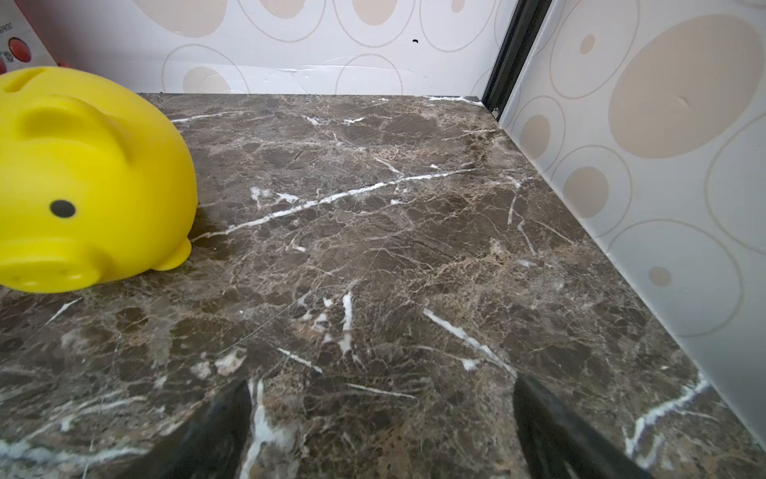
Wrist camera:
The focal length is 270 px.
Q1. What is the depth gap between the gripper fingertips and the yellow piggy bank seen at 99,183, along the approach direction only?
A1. 0.057 m

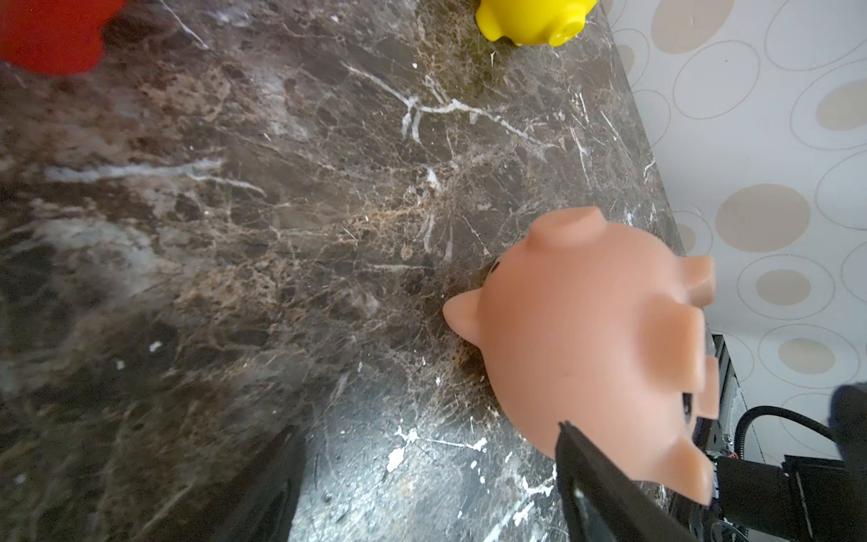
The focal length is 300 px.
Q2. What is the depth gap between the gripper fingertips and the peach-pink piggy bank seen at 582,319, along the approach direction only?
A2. 0.034 m

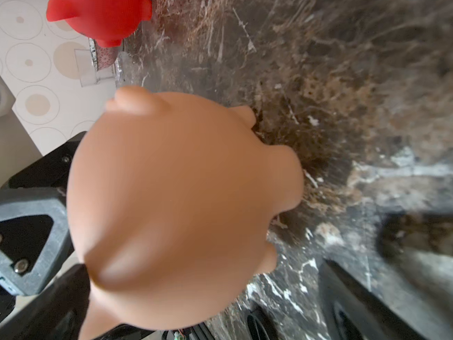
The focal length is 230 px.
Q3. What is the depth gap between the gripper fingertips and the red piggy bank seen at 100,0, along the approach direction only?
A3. 0.221 m

